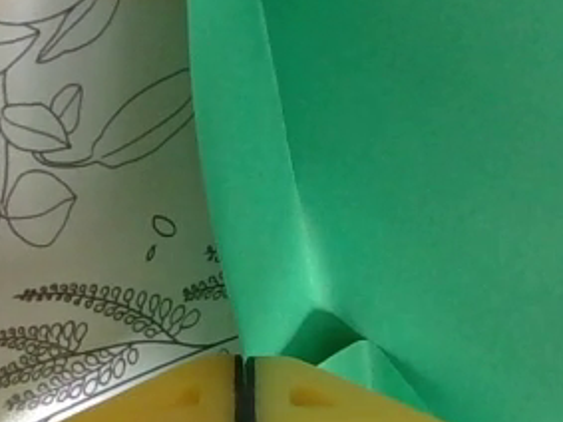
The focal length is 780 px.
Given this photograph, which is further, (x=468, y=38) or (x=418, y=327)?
(x=418, y=327)

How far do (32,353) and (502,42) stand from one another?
67 mm

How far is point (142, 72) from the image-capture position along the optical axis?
0.096 m

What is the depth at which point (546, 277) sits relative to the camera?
98 millimetres

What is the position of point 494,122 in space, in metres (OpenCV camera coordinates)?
(0.024, -0.010, 0.089)

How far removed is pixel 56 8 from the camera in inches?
3.38

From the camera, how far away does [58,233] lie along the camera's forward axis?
9.5 centimetres

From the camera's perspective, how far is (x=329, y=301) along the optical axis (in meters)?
0.120

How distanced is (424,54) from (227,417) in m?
0.045

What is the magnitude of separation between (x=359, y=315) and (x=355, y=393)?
0.120 ft

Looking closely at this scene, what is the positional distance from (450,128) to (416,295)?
0.092 ft

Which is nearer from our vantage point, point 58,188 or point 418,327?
point 58,188

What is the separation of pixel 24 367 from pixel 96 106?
0.110 feet

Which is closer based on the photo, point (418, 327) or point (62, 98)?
point (62, 98)

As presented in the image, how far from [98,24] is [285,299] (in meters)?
0.048

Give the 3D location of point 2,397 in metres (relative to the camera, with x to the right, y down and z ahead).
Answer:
(-0.034, 0.023, 0.096)

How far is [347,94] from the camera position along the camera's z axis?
97 millimetres

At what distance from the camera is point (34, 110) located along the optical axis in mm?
88

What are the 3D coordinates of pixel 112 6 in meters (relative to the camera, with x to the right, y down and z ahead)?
(-0.021, -0.025, 0.091)

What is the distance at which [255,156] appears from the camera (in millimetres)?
100

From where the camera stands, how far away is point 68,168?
0.093 metres
